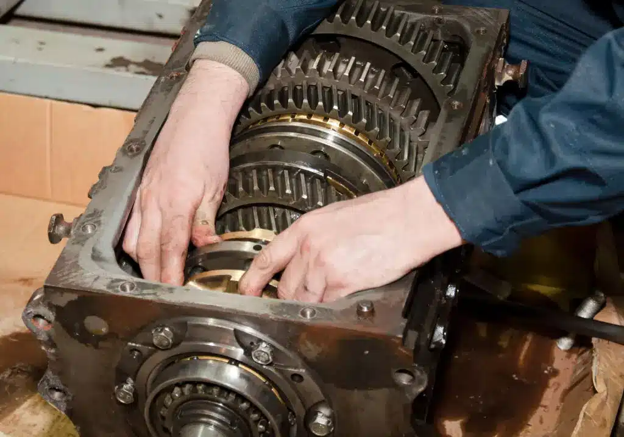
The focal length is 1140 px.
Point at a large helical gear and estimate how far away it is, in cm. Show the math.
Location: (347, 103)
Edges: (270, 76), (424, 131)
Span in the image = sqrt((424 - 270)^2 + (131 - 76)^2) = 164 px
Real span ≈ 15.8 cm
Distance from the camera = focal length * real span / span in the image = 1140 * 15.8 / 164 = 109.8 cm
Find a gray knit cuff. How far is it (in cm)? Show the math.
Location: (229, 59)
Edges: (197, 44), (259, 75)
Span in the image = sqrt((259 - 197)^2 + (75 - 44)^2) = 69 px
Real span ≈ 6.8 cm
Distance from the camera = focal length * real span / span in the image = 1140 * 6.8 / 69 = 112.3 cm
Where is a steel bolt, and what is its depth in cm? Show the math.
Location: (585, 313)
Edges: (560, 349), (601, 293)
Span in the image = sqrt((601 - 560)^2 + (349 - 293)^2) = 69 px
Real span ≈ 7.9 cm
Distance from the camera = focal length * real span / span in the image = 1140 * 7.9 / 69 = 130.5 cm
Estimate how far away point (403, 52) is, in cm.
112.7
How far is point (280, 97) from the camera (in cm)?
113.5
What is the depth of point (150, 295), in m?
0.928
